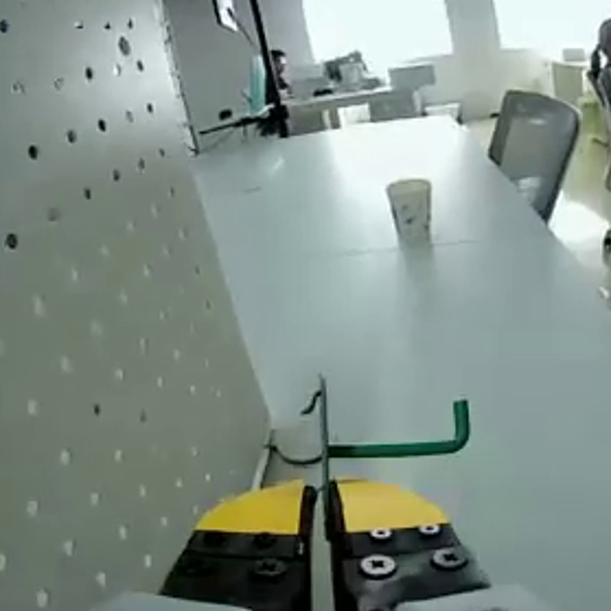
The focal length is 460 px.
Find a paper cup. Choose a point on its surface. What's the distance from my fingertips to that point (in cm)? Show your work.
Where the fingertips would meet: at (302, 444), depth ≈ 12.4 cm
Paper cup: at (408, 196), depth ≈ 67.2 cm
Ahead = object depth - fingertip depth = 67.2 - 12.4 = 54.8 cm
Right of the fingertips ≈ 14.6 cm
Down from the fingertips ≈ -15.4 cm
Straight-line distance = √(ahead² + right² + down²) = √(54.8² + 14.6² + (-15.4)²) = 58.8 cm
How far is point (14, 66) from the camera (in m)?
0.14
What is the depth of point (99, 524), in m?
0.15
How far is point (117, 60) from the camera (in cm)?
20.7
